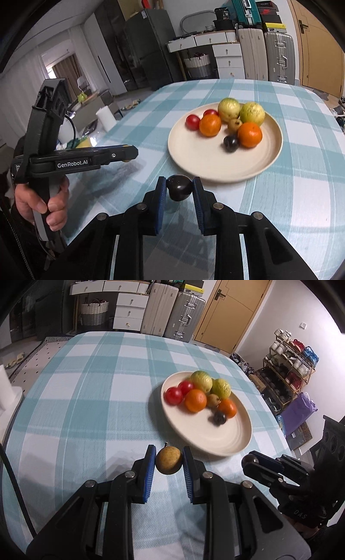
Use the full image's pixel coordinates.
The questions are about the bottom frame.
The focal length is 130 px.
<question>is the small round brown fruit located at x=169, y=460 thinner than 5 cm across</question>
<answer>Yes</answer>
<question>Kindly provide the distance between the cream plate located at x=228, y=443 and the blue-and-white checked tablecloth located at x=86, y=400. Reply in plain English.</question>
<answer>Looks like 26.0 cm.</answer>
